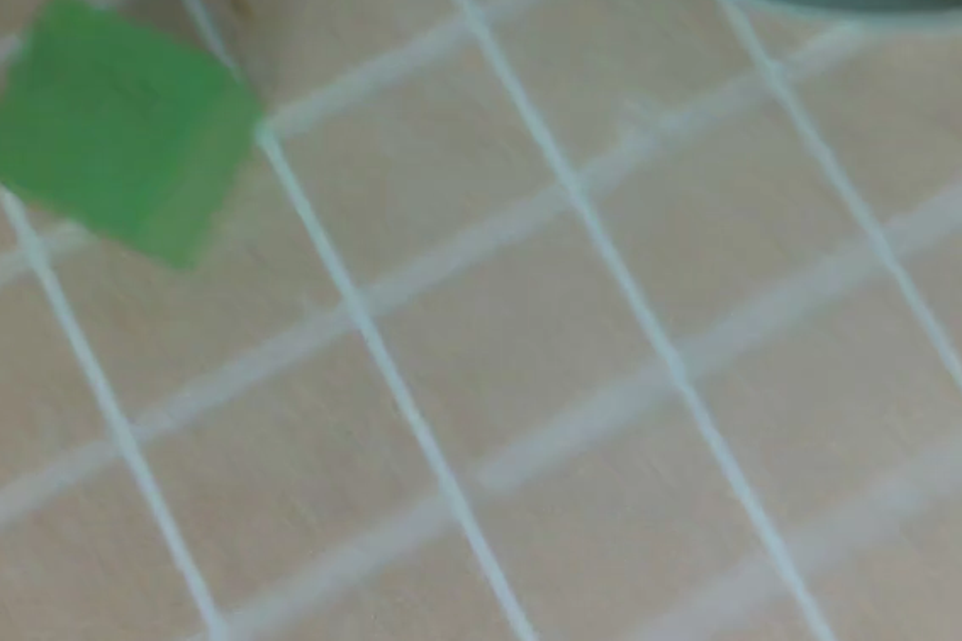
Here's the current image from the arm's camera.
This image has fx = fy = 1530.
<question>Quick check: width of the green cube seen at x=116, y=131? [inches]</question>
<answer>1.8 inches</answer>
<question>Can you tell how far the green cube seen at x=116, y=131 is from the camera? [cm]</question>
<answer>27.7 centimeters</answer>
